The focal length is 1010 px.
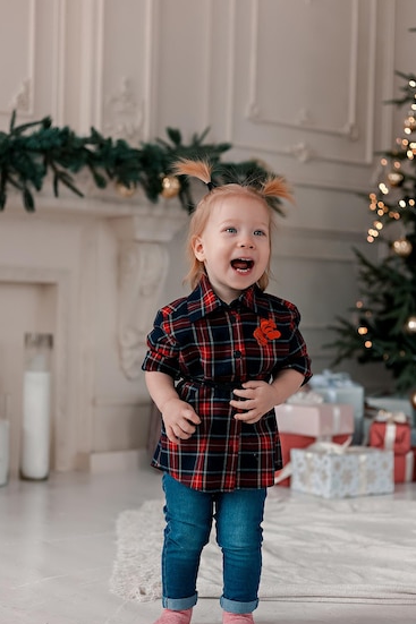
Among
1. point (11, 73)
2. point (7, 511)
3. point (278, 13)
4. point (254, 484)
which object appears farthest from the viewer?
point (278, 13)

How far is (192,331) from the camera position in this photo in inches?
78.5

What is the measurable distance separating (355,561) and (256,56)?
8.93 ft

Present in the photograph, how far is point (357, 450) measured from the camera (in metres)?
3.81

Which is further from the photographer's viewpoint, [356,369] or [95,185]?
[356,369]

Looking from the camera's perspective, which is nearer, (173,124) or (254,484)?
(254,484)

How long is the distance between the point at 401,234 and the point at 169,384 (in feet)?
11.5

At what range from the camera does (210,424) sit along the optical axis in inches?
77.7

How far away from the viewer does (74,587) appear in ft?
7.92

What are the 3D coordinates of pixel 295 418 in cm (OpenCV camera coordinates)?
(34, 42, 396)

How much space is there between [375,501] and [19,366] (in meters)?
1.53

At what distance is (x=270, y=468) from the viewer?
201cm

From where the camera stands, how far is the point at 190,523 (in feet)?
6.54

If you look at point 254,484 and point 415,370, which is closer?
point 254,484

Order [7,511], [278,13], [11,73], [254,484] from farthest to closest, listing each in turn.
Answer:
[278,13], [11,73], [7,511], [254,484]

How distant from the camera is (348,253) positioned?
5.18 metres

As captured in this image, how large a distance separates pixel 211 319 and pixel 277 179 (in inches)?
13.9

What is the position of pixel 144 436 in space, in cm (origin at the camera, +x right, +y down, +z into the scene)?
(-27, 54, 439)

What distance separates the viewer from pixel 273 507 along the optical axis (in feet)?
11.3

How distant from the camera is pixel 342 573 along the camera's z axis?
2.58 m

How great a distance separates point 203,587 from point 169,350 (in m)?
0.70

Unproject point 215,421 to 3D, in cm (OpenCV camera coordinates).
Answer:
(2, 21, 198)

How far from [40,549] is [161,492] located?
98 cm
